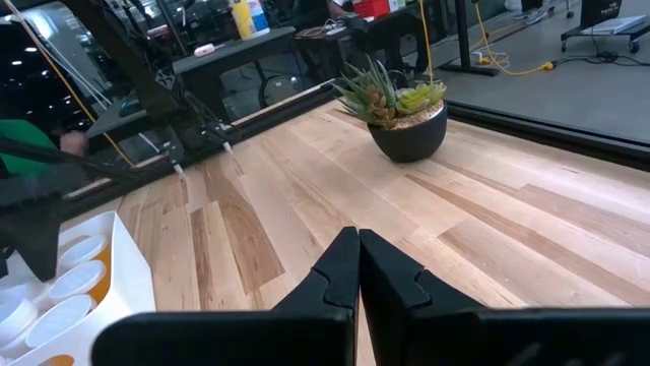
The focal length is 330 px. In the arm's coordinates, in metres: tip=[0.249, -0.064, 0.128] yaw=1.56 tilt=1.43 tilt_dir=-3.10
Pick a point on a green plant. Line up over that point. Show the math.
Green plant: pixel (398, 107)
Where the gripper would land: below the picture
Gap right in the picture: about 0.055 m
Gap up in the picture: about 0.316 m
Picture right, in the arm's axes = (cos(yaw), sin(yaw)) = (cos(1.56), sin(1.56)) = (0.011, 1.000)
Picture up, in the arm's axes = (-sin(yaw), cos(yaw)) = (-1.000, 0.011)
Move = gap right * picture right + gap up * picture up = 0.055 * (0.011, 1.000) + 0.316 * (-1.000, 0.011) = (-0.315, 0.058) m
Goal = tip + move = (0.249, -0.064) + (-0.315, 0.058) = (-0.066, -0.006) m
Length of the move = sqrt((-0.315)^2 + 0.058^2) = 0.320 m
Lined up before the move (within 0.02 m)? 0.320 >= 0.02, so no
